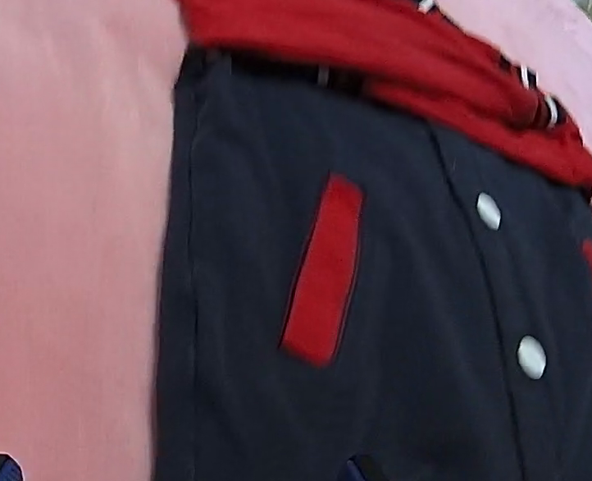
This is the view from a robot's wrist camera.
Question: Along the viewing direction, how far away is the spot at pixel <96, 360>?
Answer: Roughly 13.9 cm

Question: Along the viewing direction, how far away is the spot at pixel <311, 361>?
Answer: Roughly 16.1 cm

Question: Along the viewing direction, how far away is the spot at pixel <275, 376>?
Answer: Roughly 15.3 cm

